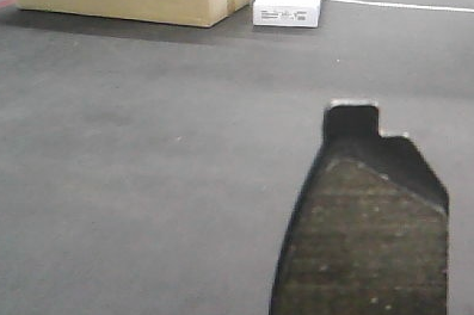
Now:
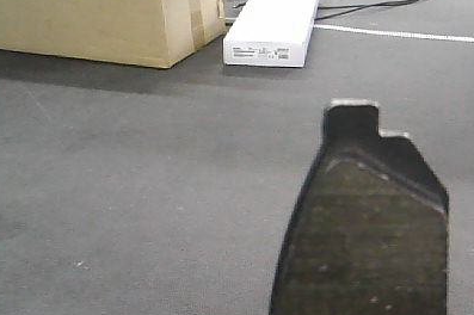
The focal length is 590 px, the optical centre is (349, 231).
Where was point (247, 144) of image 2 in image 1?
[280, 76]
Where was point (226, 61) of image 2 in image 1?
[255, 22]
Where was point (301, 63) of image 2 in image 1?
[315, 24]
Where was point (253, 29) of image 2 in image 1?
out of view
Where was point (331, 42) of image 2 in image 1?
[338, 10]
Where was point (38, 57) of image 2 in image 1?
[101, 19]
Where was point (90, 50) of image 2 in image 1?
[144, 13]
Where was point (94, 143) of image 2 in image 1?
[165, 74]
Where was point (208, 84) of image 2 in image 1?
[243, 38]
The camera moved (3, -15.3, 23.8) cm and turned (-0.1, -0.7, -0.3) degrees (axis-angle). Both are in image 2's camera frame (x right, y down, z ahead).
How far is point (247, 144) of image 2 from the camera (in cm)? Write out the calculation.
Same point in image 1: (280, 76)
Lens distortion: small
Without the rotation = (280, 76) rotated by (0.1, 0.7, 0.3) degrees = (288, 75)
Disparity in y = 75 - 144 = -69 px
Pixels from centre = 75 - 231 = -156 px
Depth = (focal length * move down - pixels from centre * move ahead) / disparity = (590 * (-15.3) - (-156) * 23.8) / (-69) = (-9027 - (-3712.8)) / (-69) = -5314.2 / (-69) = 77.0 cm
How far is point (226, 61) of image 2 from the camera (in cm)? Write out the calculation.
Same point in image 1: (255, 22)
Lens distortion: small
Without the rotation = (255, 22) rotated by (0.1, 0.7, 0.3) degrees = (263, 21)
Disparity in y = 21 - 61 = -40 px
Pixels from centre = 21 - 231 = -210 px
Depth = (focal length * move down - pixels from centre * move ahead) / disparity = (590 * (-15.3) - (-210) * 23.8) / (-40) = (-9027 - (-4998)) / (-40) = -4029 / (-40) = 100.7 cm
